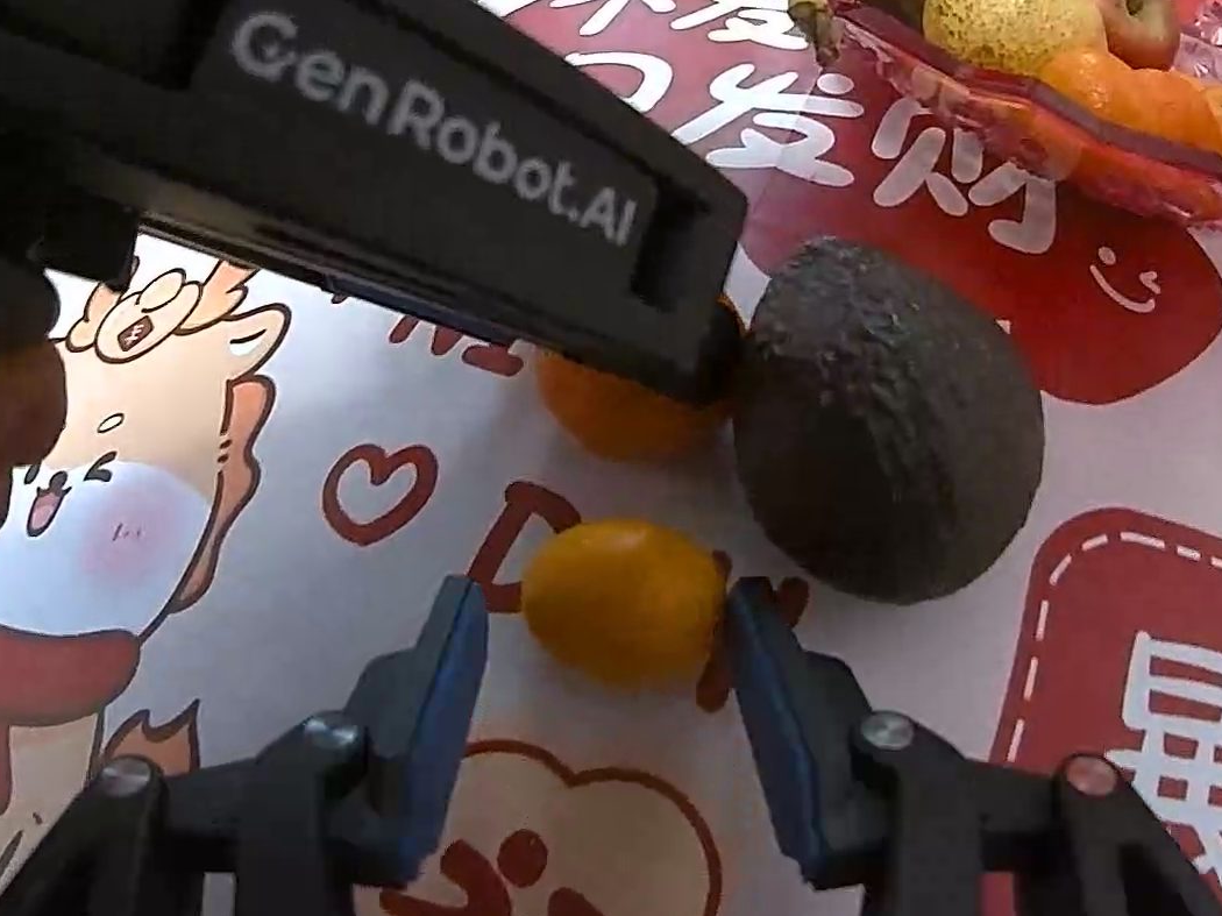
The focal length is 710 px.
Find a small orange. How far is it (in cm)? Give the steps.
Position in the image: (619, 603)
Endpoints: (600, 684), (640, 519)
Apparent size = √((640 - 600)² + (684 - 519)²) = 170 px
Real size ≈ 3.0 cm
Distance = focal length · real size / apparent size = 710 · 3.0 / 170 = 12.5 cm
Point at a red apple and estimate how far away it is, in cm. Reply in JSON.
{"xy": [1131, 4], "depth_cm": 18.4}
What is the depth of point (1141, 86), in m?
0.14
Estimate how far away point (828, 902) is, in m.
0.10
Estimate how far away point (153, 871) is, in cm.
4.8
